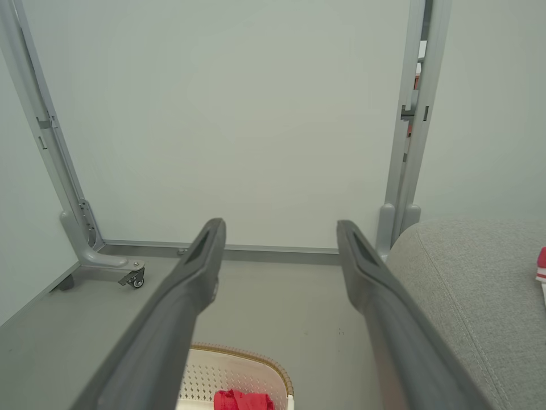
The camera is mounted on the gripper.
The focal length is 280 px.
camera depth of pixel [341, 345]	0.629 metres
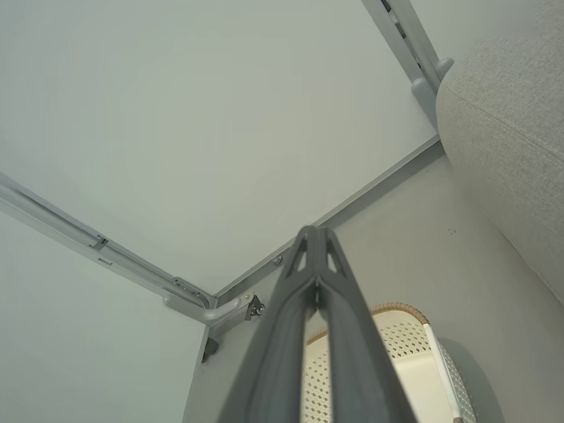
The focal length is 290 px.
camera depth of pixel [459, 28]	0.566 metres
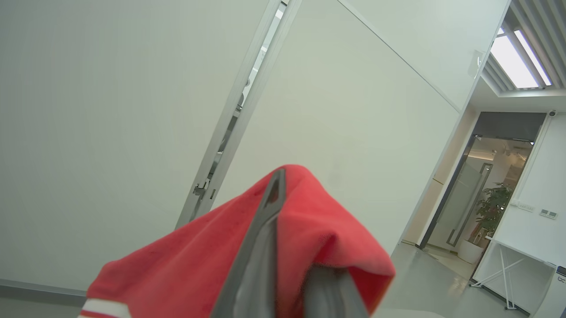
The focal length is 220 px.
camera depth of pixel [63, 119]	0.512 metres
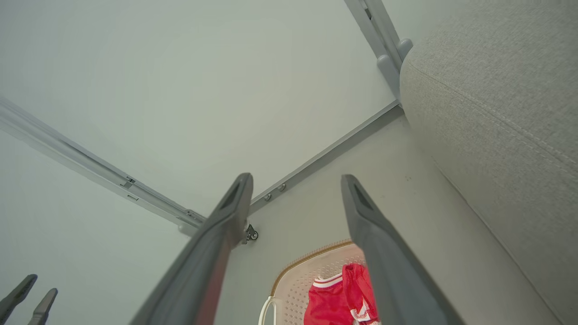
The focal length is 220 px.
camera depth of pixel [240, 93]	0.674 metres
